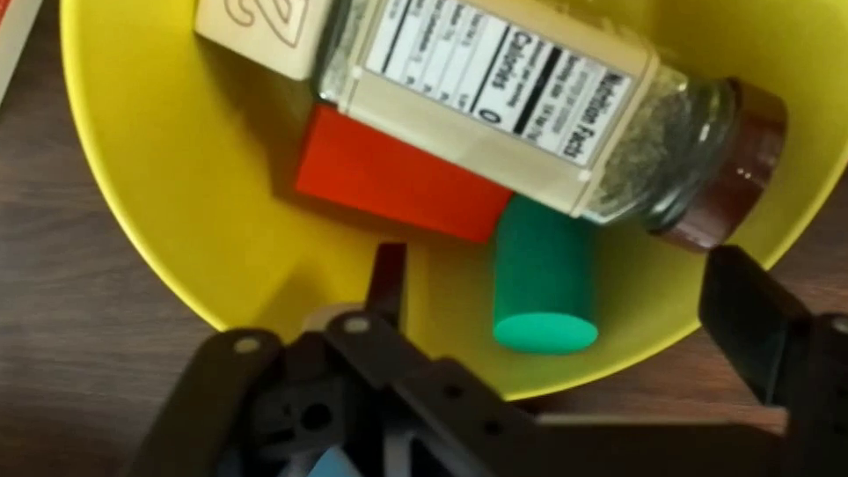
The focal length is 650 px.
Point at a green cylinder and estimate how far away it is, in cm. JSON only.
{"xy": [543, 273], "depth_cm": 18.0}
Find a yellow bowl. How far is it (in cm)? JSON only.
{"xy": [130, 175], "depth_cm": 14.5}
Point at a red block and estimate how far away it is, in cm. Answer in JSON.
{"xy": [398, 175], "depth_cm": 18.6}
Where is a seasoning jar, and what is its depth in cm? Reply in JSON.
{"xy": [481, 73], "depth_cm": 15.0}
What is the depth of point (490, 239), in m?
0.20
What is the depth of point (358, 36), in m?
0.15
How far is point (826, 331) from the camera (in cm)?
11.6
